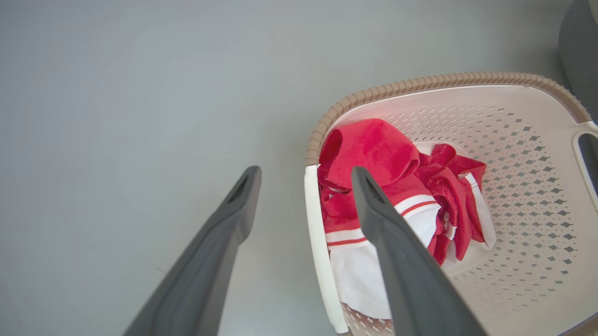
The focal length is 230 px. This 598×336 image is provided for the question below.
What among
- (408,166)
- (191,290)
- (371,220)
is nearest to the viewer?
(191,290)

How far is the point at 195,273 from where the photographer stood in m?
0.063

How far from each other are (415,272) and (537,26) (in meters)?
0.515

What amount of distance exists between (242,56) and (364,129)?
197 millimetres

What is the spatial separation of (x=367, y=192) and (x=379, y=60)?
27.7 centimetres

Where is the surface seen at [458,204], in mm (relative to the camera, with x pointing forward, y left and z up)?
(225, -160, -44)

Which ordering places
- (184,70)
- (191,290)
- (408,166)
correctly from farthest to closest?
(184,70) → (408,166) → (191,290)

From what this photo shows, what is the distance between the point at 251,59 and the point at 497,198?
1.125 ft

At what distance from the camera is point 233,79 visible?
29.1cm

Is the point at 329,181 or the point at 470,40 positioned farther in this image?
the point at 470,40

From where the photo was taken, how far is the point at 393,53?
0.313 metres

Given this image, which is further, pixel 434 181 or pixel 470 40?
pixel 470 40

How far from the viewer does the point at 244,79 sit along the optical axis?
29.3 centimetres

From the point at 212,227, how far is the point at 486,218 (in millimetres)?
299

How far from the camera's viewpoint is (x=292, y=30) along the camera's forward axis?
0.312 m

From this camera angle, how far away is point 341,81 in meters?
0.301

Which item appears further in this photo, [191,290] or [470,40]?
[470,40]

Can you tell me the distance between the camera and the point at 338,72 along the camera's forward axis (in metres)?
0.303

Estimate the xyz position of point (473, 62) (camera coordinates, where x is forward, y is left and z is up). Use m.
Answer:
(0.321, -0.252, 0.142)

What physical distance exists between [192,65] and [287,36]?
0.130m

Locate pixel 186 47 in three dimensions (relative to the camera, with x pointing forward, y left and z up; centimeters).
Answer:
(29.2, 14.3, 14.6)

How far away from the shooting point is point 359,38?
0.313 m

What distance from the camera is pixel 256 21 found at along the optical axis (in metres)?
0.309
